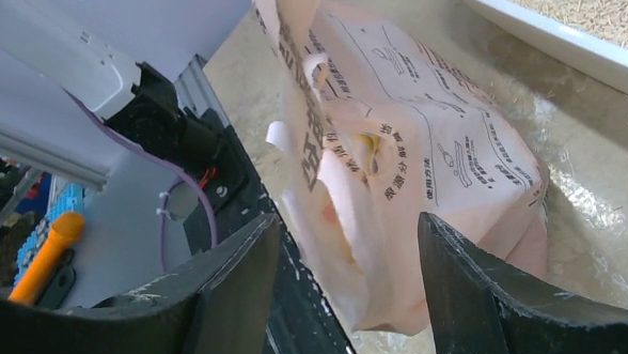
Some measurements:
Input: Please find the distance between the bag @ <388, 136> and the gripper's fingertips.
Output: 4.1 cm
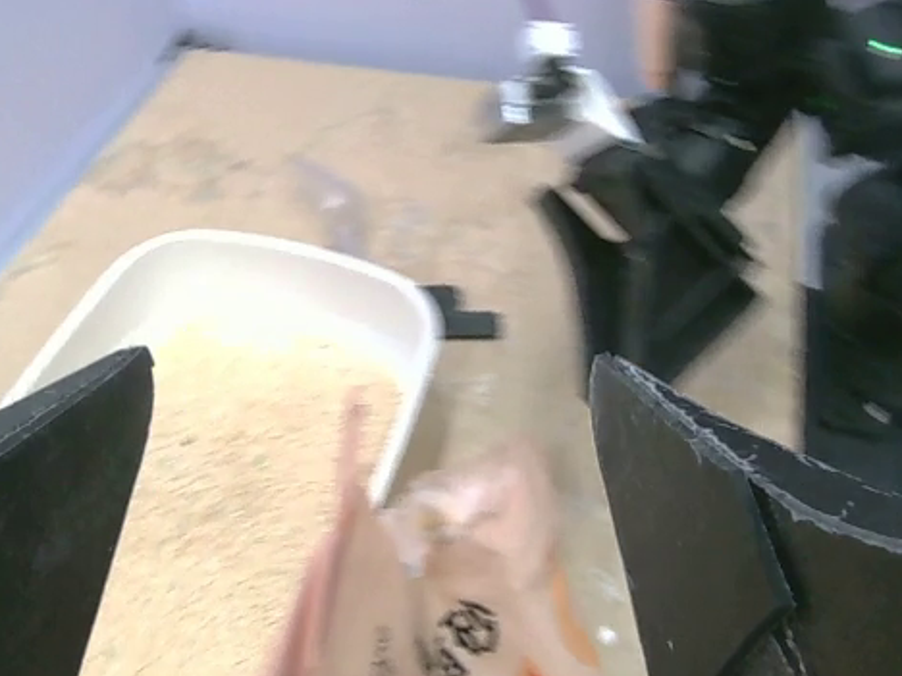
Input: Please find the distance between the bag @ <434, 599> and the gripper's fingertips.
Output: 25.0 cm
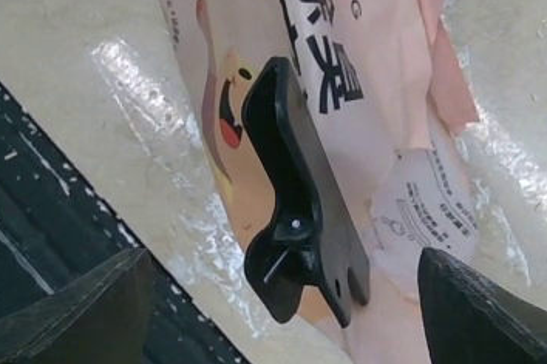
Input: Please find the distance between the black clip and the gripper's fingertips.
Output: 1.5 cm
